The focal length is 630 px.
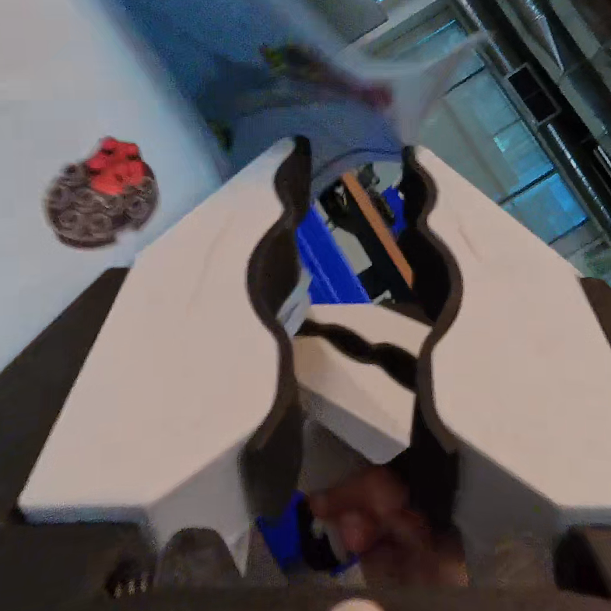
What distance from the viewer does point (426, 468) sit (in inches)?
3.16

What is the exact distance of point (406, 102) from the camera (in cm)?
12.2

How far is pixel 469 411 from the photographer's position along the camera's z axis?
0.075 meters

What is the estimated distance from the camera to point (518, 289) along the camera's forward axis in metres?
0.090

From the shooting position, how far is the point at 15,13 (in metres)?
0.138
